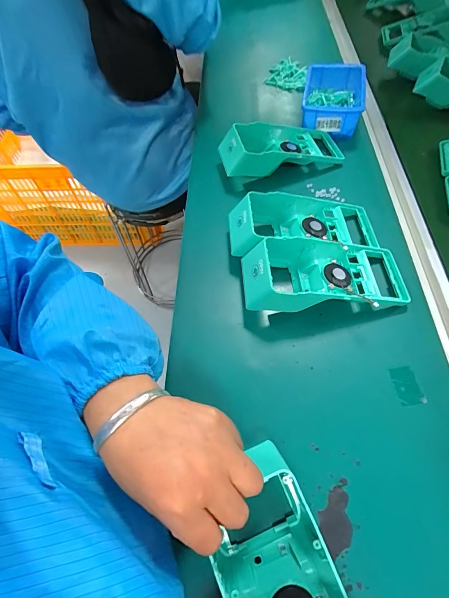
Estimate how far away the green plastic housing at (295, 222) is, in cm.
43.1
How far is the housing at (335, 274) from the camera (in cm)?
38.9
